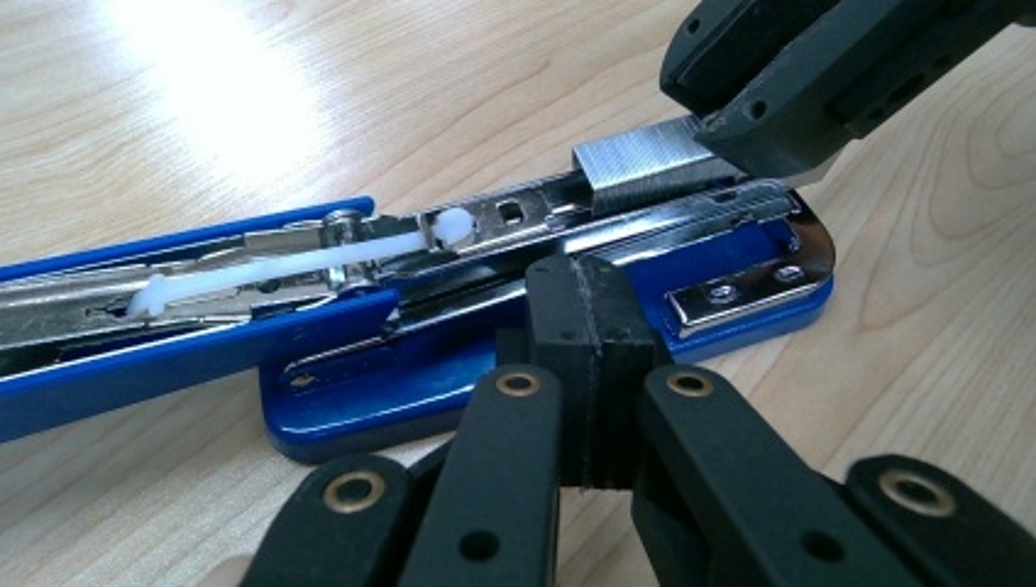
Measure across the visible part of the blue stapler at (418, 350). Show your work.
Actual size ≈ 4.3 cm
Edge pixels: (389, 218), (436, 430)
Size in pixels = √((436 - 389)² + (430 - 218)²) = 217 px
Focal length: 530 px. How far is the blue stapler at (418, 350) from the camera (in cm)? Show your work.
Distance from the camera = focal length · actual size / size in pixels = 530 · 4.3 / 217 = 10.5 cm
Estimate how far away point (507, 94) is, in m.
0.18
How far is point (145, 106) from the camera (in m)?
0.17
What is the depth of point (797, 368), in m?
0.12
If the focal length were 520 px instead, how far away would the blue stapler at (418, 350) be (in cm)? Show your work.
Distance from the camera = focal length · actual size / size in pixels = 520 · 4.3 / 217 = 10.3 cm
